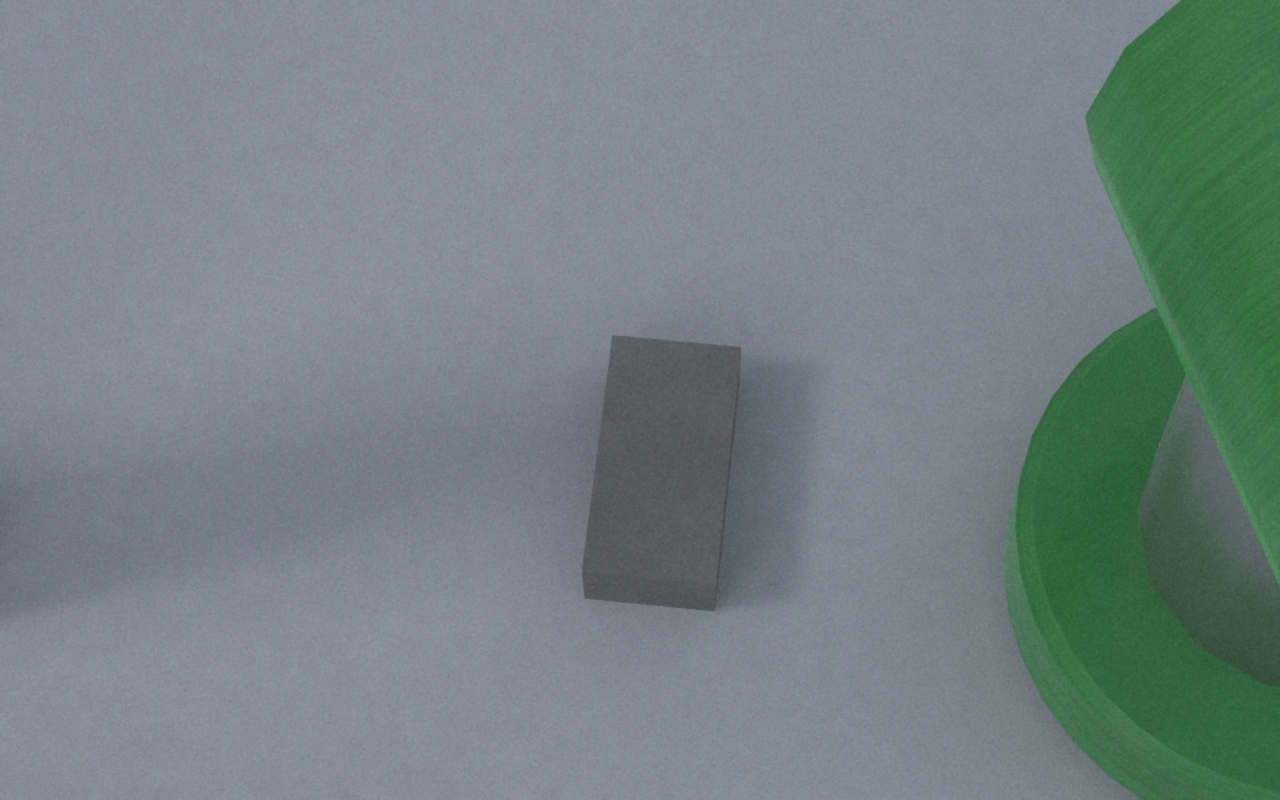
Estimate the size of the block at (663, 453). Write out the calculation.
True size ~ 6.9 cm
Opposite edges: (647, 604), (675, 341)
Size in pixels = sqrt((675 - 647)**2 + (604 - 341)**2) = 264 px
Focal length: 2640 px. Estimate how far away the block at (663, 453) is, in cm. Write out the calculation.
Distance from the camera = focal length * true size / size in pixels = 2640 * 6.9 / 264 = 69.0 cm
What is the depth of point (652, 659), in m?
0.67
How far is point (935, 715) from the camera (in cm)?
66.2
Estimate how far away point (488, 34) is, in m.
0.75
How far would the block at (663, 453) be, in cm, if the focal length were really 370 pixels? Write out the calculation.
Distance from the camera = focal length * true size / size in pixels = 370 * 6.9 / 264 = 9.7 cm
